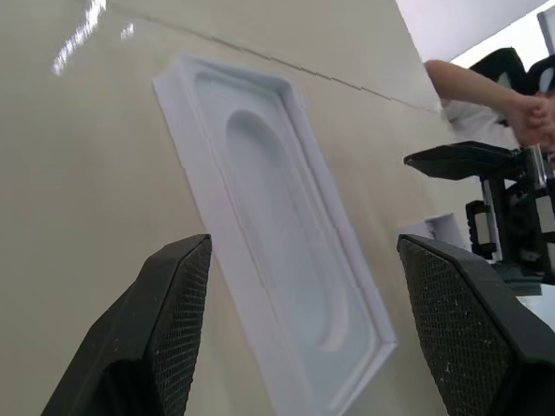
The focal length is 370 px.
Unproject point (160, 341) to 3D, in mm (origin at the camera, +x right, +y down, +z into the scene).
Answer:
(-20, 23, 62)

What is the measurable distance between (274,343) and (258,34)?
0.222m

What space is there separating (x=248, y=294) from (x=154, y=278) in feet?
0.327

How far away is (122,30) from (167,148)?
66 mm

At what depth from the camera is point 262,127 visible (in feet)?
0.759

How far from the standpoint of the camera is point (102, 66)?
0.541ft

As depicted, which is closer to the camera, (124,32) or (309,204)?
(124,32)

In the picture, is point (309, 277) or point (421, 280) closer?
point (421, 280)

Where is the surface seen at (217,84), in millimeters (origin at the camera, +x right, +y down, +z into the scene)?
(-35, -71, 214)

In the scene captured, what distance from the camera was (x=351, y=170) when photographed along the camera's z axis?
29.8 centimetres

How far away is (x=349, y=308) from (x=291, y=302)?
0.164ft

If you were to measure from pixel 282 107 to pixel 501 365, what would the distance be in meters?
0.223

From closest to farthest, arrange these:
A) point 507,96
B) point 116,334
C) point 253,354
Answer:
point 116,334
point 253,354
point 507,96

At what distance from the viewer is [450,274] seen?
0.077m

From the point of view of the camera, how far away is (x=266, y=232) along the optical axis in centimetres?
19.4

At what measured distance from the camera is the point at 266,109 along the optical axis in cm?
24.2

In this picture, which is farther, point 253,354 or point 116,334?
point 253,354

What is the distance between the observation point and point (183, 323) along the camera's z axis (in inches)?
2.90

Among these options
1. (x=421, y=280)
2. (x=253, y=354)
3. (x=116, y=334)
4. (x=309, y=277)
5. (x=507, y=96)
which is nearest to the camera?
(x=116, y=334)

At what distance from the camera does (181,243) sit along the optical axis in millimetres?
91

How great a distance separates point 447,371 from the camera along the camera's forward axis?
0.075 m

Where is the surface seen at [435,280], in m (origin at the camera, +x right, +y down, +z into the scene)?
(0.036, 0.016, 0.083)

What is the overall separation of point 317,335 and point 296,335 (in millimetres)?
16
